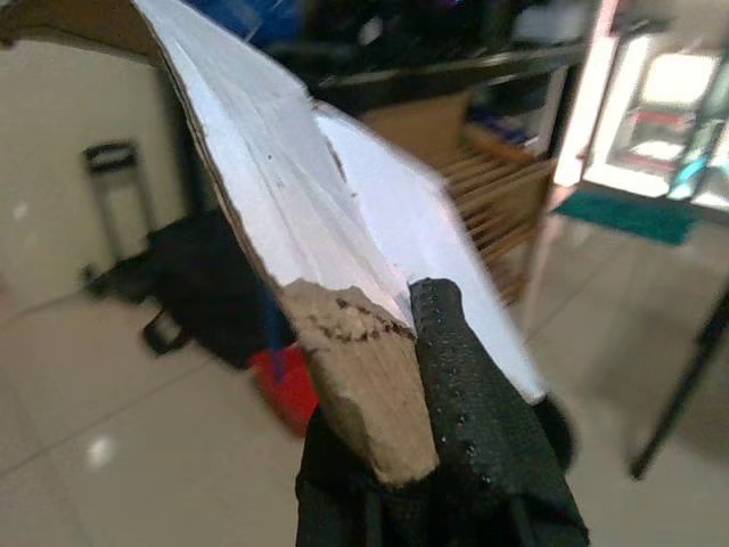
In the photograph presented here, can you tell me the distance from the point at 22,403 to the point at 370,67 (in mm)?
1046

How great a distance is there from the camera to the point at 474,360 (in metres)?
0.067

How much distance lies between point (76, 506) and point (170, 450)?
0.178 metres

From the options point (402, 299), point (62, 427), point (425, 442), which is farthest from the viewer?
point (62, 427)

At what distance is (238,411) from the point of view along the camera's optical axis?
3.245 ft

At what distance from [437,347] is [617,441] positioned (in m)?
1.095

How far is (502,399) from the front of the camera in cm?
6.3

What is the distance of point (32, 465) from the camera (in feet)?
2.913

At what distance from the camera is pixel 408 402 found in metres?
0.063

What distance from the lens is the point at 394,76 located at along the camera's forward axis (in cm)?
100.9

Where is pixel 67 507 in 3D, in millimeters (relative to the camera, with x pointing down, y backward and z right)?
(440, -850, -560)

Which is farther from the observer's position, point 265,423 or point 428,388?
point 265,423

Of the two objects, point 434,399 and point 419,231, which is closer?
point 434,399

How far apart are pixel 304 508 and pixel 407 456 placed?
0.059 feet

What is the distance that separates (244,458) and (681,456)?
89.5 centimetres

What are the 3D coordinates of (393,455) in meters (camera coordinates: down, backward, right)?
(0.024, -0.061, 0.003)

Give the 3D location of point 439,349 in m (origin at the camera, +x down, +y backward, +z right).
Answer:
(0.012, -0.069, 0.011)

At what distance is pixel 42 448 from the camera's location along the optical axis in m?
0.913

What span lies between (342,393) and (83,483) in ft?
3.459

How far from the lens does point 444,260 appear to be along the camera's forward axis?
0.523 feet

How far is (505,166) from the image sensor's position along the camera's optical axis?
3.754 ft

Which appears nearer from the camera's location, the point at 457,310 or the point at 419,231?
the point at 457,310

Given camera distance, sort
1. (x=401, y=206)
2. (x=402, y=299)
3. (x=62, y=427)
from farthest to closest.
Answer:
1. (x=62, y=427)
2. (x=401, y=206)
3. (x=402, y=299)
